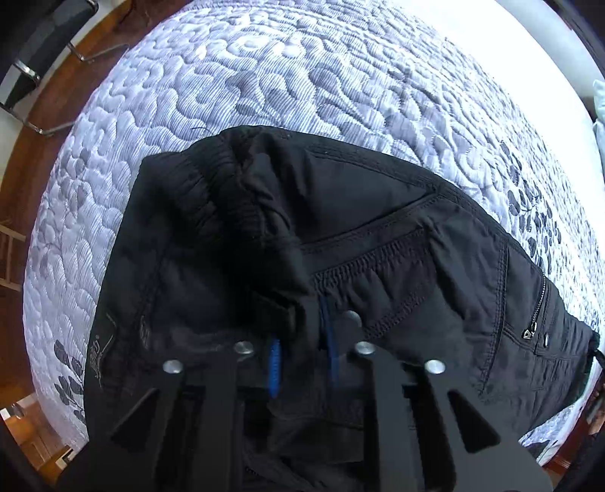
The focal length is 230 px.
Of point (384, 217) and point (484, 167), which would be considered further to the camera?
point (484, 167)

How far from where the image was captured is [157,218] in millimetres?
150

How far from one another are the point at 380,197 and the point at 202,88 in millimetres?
226

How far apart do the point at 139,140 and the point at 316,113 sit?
198 millimetres

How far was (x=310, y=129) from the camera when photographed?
0.205 meters

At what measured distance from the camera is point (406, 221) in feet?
0.577

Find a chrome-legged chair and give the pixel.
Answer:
(34,56)

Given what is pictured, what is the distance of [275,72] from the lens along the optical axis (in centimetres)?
20.6

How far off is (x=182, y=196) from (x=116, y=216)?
0.399ft

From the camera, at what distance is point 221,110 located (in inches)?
7.63

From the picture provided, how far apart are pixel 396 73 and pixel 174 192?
302 mm

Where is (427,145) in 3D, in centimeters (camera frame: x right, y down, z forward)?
(14.1, -11.8, 22.0)

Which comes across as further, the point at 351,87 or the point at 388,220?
the point at 351,87

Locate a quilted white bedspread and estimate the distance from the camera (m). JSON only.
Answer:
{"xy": [287, 76], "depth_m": 0.206}

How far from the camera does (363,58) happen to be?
22.1 centimetres

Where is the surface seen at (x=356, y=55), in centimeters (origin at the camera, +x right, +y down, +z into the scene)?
(6.8, -25.4, 22.0)

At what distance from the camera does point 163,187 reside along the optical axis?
14.2 centimetres

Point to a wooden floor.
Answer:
(14,177)

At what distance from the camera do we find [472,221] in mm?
191

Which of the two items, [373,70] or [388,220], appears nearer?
[388,220]
